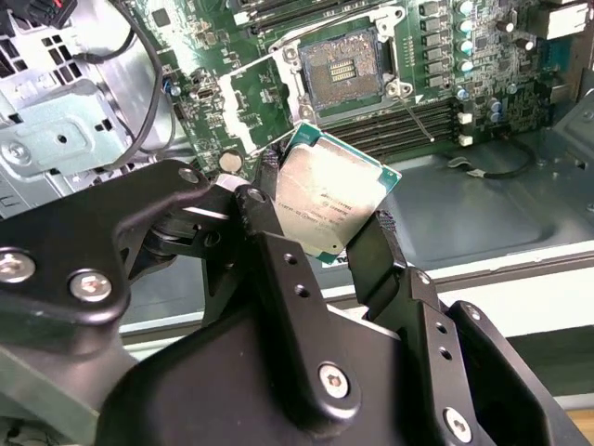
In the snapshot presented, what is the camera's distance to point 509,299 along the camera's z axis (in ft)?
0.71

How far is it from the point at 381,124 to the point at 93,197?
0.27m

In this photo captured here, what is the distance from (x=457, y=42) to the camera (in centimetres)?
27.4

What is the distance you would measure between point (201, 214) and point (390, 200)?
0.721 feet

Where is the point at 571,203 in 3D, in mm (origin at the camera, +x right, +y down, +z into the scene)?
(179, -11, 235)

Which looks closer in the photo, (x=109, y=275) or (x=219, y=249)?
(x=109, y=275)

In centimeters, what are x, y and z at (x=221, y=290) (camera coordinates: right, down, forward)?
(-2.0, 1.9, 10.1)

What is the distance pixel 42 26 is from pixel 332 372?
32.7cm

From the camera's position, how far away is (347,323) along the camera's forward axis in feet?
0.29

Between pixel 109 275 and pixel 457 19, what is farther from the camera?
pixel 457 19

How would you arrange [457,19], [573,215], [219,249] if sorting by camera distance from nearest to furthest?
[219,249]
[573,215]
[457,19]

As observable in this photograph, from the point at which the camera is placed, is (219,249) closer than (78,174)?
Yes

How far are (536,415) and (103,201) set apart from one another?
0.361 ft

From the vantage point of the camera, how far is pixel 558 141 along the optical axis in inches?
10.15

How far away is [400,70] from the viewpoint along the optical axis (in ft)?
0.94

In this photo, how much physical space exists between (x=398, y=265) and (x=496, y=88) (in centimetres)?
24.1

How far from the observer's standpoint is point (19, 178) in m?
0.26

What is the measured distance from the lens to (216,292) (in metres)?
0.10

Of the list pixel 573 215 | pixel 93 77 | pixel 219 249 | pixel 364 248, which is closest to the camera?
pixel 219 249

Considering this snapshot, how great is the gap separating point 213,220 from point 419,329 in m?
0.06

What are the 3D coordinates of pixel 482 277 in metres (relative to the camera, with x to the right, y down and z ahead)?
(0.107, 0.032, 0.209)

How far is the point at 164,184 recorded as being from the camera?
96mm

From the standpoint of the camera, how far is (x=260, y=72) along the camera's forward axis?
0.29 meters
